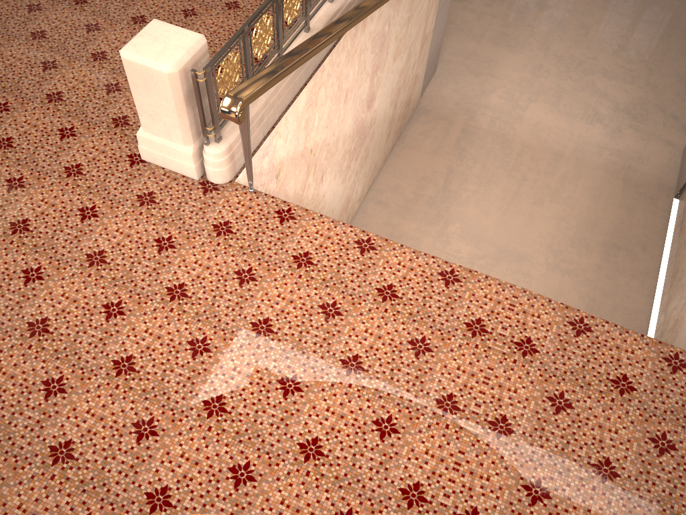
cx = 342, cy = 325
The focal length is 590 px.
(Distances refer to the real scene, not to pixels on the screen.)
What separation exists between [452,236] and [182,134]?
185 inches

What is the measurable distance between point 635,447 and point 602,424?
0.20 meters

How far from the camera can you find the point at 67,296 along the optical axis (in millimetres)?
3450

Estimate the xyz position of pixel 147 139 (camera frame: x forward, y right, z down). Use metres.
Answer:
(3.85, -1.27, -1.21)

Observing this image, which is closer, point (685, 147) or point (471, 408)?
point (471, 408)

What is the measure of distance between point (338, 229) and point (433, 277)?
0.69 metres

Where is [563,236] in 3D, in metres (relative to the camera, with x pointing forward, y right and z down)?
(7.80, 2.92, -1.17)

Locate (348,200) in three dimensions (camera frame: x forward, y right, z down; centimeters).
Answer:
(719, 7, -151)

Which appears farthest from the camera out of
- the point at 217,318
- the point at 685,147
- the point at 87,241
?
the point at 685,147

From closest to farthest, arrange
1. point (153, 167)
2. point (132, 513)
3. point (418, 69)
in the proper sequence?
point (132, 513), point (153, 167), point (418, 69)

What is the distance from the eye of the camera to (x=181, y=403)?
10.3 feet

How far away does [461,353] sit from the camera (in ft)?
11.1

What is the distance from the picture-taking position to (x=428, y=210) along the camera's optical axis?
26.0ft

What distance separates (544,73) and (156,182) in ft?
25.8

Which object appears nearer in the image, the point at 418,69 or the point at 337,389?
the point at 337,389

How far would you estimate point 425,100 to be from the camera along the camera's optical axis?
9.05 m

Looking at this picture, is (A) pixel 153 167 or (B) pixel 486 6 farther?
(B) pixel 486 6

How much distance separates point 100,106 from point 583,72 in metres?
8.20

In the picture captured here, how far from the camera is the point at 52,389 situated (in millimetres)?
3148

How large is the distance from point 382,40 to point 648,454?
15.4ft

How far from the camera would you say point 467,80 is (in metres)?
9.35

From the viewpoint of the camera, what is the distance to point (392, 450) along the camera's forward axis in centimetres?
308

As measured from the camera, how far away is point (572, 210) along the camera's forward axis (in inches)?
317
